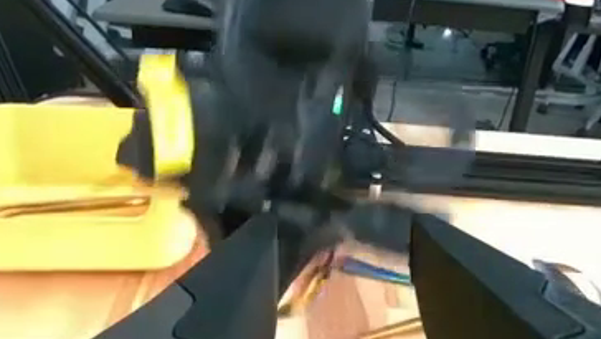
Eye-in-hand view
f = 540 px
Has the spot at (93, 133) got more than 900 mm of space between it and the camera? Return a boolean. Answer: False
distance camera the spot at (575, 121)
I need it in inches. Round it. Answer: The spot at (575, 121) sits about 127 in away.
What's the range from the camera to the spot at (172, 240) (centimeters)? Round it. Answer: It's 38 cm away.
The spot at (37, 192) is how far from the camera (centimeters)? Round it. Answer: I'd estimate 46 cm.
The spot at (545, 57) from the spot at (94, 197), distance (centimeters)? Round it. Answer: I get 239 cm.
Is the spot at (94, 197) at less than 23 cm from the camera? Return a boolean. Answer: False
